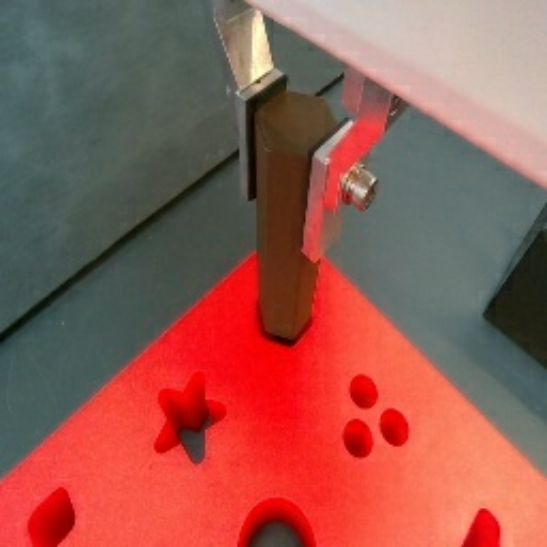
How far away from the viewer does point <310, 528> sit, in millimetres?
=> Around 154 mm.
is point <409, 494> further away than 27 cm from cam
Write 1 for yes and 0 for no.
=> 0
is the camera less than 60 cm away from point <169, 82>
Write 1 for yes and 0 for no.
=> 1
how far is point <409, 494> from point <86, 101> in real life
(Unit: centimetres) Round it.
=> Close to 31 cm.
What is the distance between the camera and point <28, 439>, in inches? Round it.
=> 9 in or so.
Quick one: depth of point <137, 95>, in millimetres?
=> I'd say 295 mm.
